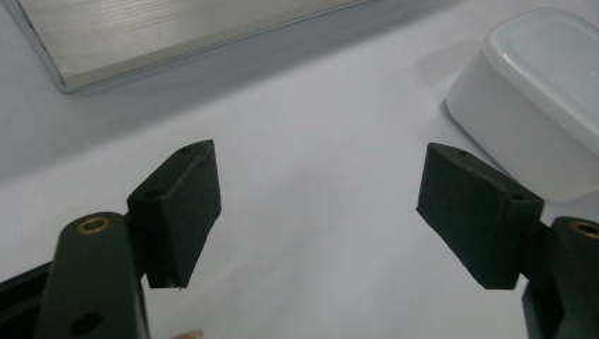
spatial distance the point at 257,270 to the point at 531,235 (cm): 12.1
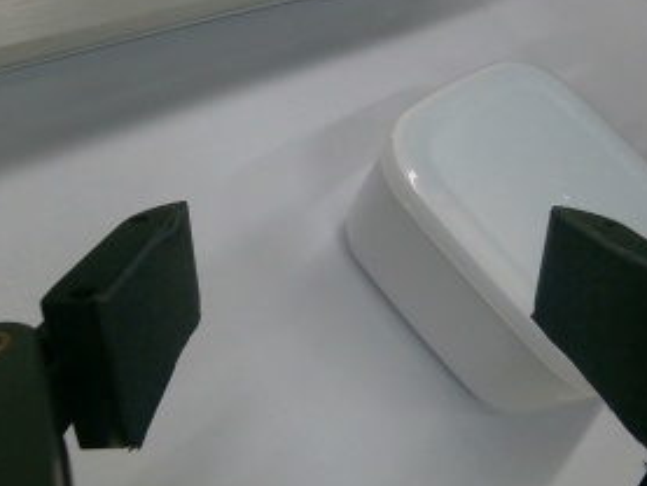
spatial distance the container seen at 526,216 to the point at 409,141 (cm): 4.9
